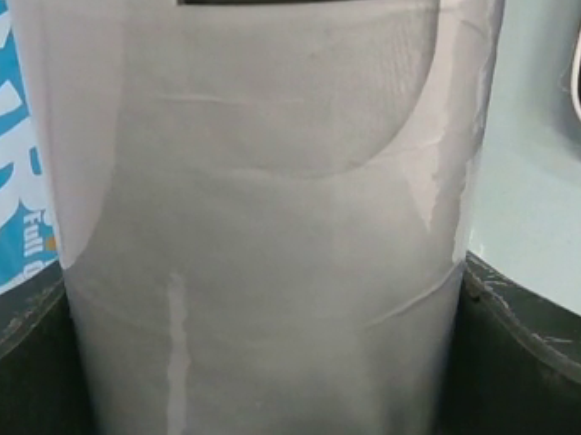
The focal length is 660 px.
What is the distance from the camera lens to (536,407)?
81 millimetres

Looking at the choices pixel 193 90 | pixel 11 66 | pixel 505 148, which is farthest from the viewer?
pixel 11 66

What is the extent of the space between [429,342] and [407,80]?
44 mm

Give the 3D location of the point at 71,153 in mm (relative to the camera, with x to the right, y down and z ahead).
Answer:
(-26, -8, 78)

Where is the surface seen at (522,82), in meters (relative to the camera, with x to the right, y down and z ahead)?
(0.119, -0.070, 0.337)

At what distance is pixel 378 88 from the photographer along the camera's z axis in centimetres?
6.9

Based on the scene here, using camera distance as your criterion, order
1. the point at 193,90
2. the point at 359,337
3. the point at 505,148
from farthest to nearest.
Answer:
the point at 505,148 > the point at 359,337 > the point at 193,90

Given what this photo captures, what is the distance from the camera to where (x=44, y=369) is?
93 mm

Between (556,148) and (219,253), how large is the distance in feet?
0.943

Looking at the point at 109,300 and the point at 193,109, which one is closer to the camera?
the point at 193,109

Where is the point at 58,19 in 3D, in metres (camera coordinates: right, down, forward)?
(-0.025, -0.021, 0.069)

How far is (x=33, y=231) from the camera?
1.531ft

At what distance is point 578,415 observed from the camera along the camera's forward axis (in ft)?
0.227

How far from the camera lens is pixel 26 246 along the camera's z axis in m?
0.467

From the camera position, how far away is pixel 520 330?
8.9cm

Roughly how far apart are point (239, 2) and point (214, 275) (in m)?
0.032

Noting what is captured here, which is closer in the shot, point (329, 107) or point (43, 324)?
point (329, 107)

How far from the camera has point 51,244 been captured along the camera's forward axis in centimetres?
45.6

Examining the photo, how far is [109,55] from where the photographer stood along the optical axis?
0.068 meters

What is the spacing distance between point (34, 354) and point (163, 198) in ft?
0.104

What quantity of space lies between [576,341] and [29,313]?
0.074 meters
